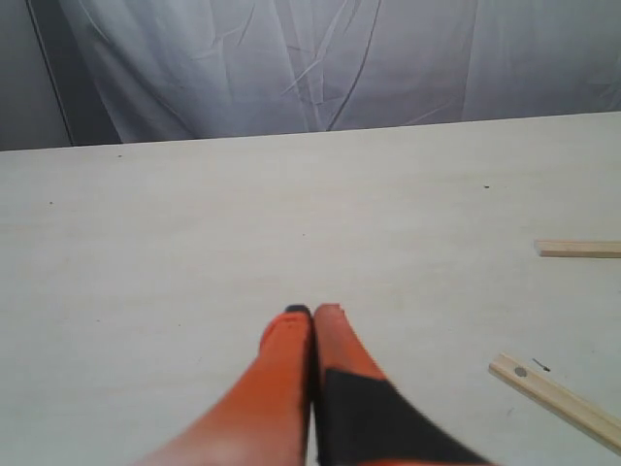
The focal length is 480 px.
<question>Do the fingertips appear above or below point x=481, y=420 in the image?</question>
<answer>above</answer>
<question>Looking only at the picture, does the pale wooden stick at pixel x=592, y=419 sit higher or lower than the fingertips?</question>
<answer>lower</answer>
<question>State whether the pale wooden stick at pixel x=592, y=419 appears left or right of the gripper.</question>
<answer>right</answer>
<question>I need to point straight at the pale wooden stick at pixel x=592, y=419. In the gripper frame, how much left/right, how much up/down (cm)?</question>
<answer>right by 17.1 / down by 15.0</answer>
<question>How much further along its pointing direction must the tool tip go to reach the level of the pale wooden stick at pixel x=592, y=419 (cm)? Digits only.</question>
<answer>13.0</answer>
